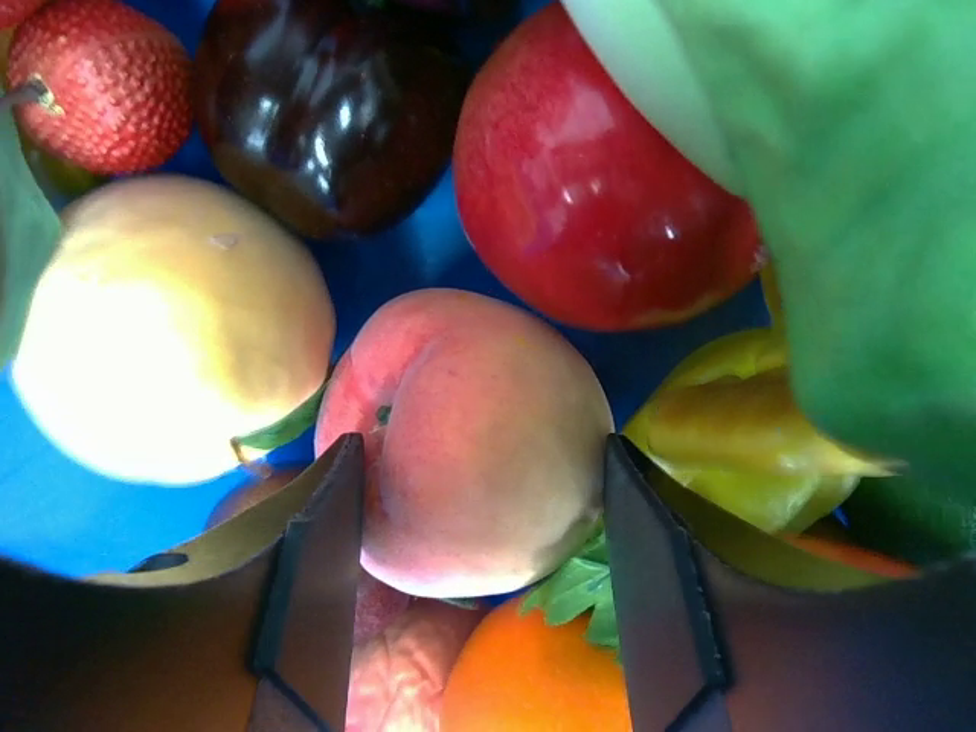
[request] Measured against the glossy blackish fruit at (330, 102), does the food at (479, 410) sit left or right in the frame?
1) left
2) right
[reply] 2
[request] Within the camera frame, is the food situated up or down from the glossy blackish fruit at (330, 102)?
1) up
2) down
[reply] 2
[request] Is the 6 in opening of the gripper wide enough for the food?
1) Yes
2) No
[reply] 1
